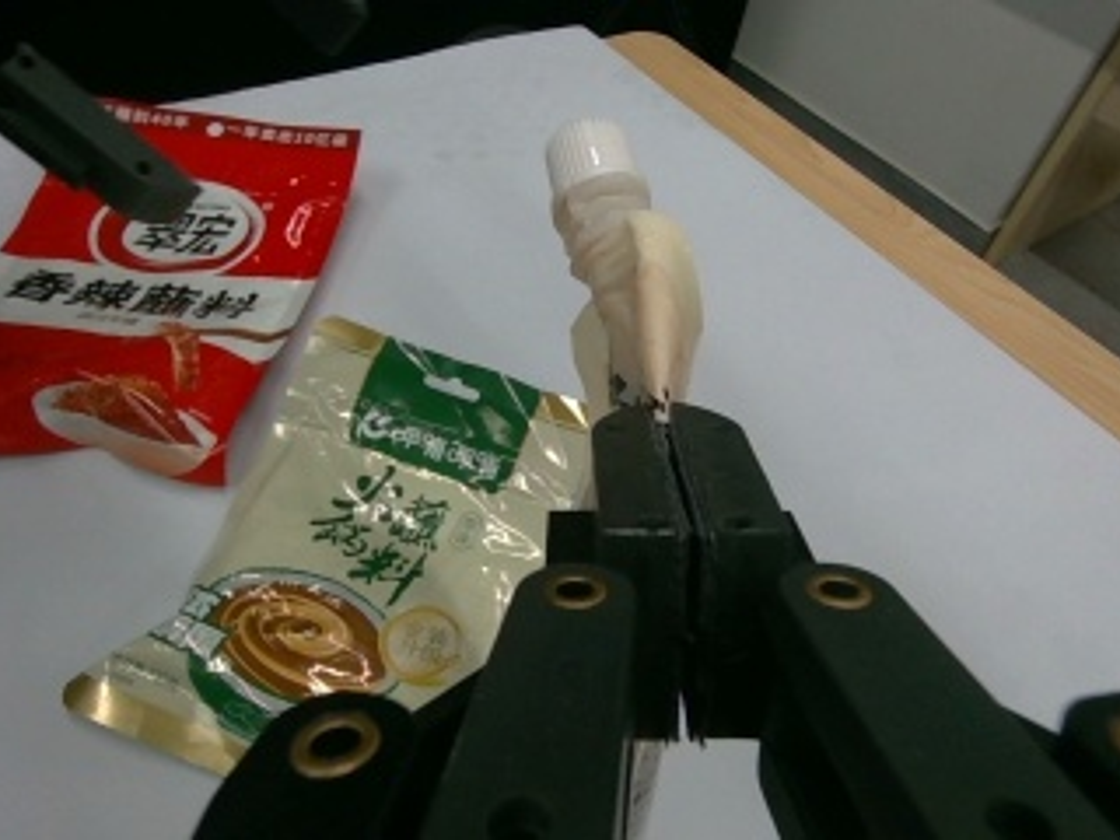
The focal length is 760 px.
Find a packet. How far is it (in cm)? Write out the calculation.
Pixel: (376, 551)
Edge pixels: (210, 767), (485, 370)
Apparent size = √((485 - 210)² + (767 - 370)²) = 483 px
True size ≈ 17.1 cm
Distance from the camera = focal length · true size / apparent size = 760 · 17.1 / 483 = 26.9 cm
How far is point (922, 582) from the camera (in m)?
0.309
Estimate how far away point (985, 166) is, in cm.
137.5
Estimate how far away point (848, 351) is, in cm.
39.0
